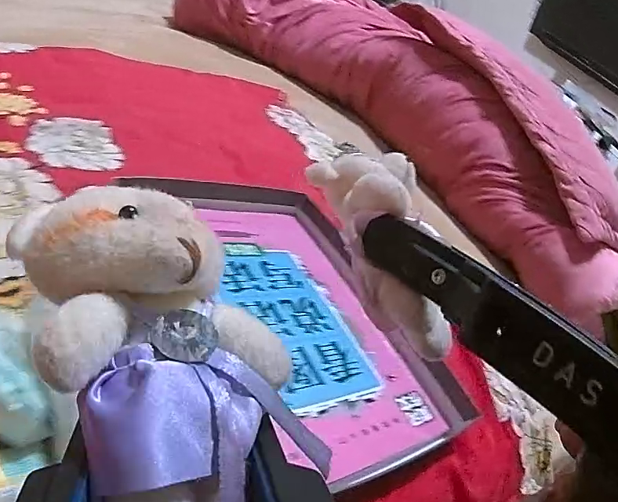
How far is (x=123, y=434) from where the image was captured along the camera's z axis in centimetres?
8.6

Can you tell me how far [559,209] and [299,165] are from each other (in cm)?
42.8

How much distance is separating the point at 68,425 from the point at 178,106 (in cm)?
56.4

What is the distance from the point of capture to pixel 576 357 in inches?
3.99

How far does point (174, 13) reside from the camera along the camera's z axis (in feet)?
3.825

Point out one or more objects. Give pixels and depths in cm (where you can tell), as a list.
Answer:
- purple dress (151, 352): 9.9 cm
- pink board (277, 321)
- pink-dress bear (368, 188): 18.2 cm
- rolled pink quilt (441, 109): 88.0 cm

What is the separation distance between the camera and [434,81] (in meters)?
0.911

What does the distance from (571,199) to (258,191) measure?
498mm

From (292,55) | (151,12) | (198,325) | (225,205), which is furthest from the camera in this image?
(151,12)

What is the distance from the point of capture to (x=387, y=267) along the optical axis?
170 mm

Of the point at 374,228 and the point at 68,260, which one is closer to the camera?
the point at 68,260

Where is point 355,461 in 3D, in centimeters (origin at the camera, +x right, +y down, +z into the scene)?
(3.8, 14.1, 30.9)

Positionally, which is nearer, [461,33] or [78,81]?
[78,81]

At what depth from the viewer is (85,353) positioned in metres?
0.090

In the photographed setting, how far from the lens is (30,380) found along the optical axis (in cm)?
19.5

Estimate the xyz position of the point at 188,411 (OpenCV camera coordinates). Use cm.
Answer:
(-2.4, 3.3, 9.4)

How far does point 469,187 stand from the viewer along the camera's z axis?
0.820m

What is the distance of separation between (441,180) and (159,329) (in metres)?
0.854
